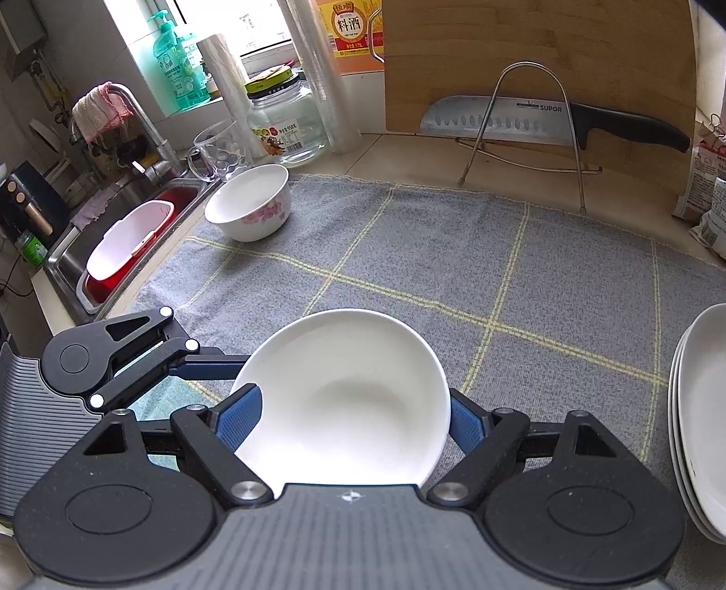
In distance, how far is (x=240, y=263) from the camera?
37.7 centimetres

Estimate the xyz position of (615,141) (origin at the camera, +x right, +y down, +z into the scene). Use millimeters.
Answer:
(246, -152, 241)

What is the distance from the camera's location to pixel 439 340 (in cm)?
25.8

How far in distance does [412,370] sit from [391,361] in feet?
0.04

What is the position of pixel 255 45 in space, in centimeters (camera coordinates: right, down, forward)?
(-23.4, -56.7, 59.3)

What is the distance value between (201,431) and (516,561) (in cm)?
7.4

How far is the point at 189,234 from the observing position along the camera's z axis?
0.46 meters

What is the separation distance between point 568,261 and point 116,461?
13.08 inches

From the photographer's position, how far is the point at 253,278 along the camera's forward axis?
35.0cm

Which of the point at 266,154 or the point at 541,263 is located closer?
the point at 541,263

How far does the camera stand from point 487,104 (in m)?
0.30

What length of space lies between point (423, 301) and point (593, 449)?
0.22 m

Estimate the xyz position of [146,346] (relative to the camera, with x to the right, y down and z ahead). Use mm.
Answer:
(-121, 28, 162)

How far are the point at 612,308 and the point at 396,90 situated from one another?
32.3 cm

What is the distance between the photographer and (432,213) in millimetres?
343

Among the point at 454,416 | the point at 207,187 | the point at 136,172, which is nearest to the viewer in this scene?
the point at 454,416

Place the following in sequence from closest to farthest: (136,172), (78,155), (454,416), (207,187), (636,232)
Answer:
(454,416), (636,232), (207,187), (136,172), (78,155)

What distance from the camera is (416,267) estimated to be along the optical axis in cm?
30.7

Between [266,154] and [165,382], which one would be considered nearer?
[165,382]

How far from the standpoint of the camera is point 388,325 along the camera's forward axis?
0.486 feet

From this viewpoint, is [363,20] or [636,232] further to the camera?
[363,20]

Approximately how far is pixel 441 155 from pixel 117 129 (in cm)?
97.5

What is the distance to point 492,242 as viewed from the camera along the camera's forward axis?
30.6 cm
